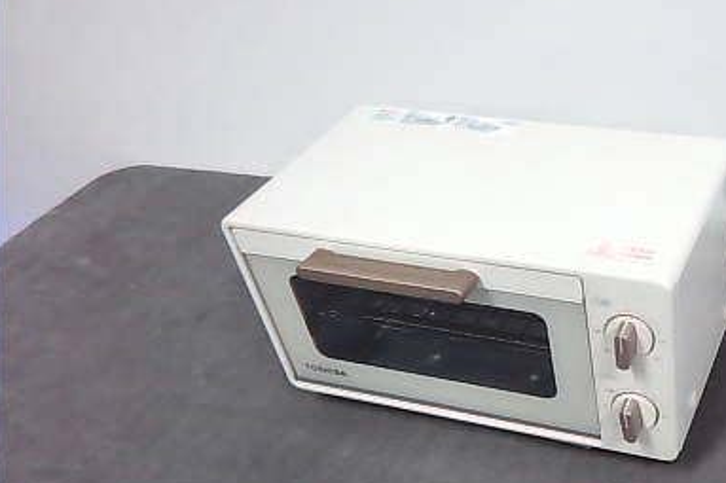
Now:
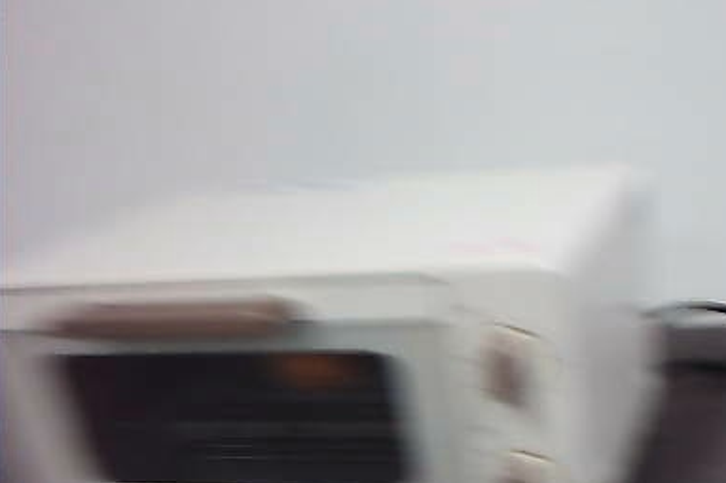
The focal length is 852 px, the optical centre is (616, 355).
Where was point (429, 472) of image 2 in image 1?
[567, 393]
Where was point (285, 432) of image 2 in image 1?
[462, 351]
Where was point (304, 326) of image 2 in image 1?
[484, 292]
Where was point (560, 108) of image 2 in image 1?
[677, 30]
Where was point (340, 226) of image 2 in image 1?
[504, 197]
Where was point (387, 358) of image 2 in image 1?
[542, 321]
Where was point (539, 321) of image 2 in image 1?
[655, 316]
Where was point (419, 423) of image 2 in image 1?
[561, 362]
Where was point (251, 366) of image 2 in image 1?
[442, 308]
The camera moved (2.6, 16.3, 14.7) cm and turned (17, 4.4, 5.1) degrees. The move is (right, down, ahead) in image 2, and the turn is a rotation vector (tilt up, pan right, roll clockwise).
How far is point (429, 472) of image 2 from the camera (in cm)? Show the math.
In image 1: (567, 393)
Lens distortion: small
Without the rotation = (567, 393) rotated by (-17, -4.4, -5.1) degrees = (511, 666)
Parallax in y = 666 − 472 = 194 px
Pixels from centre = 666 − 355 = 311 px
Depth = (focal length × move down − pixels from centre × move ahead) / parallax = (852 × 16.3 − 311 × 14.7) / 194 = (13887.6 − 4571.7) / 194 = 9315.9 / 194 = 48.0 cm
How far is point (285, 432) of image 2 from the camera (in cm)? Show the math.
In image 1: (462, 351)
Lens distortion: small
Without the rotation = (462, 351) rotated by (-17, -4.4, -5.1) degrees = (396, 631)
Parallax in y = 631 − 432 = 199 px
Pixels from centre = 631 − 355 = 276 px
Depth = (focal length × move down − pixels from centre × move ahead) / parallax = (852 × 16.3 − 276 × 14.7) / 199 = (13887.6 − 4057.2) / 199 = 9830.4 / 199 = 49.4 cm
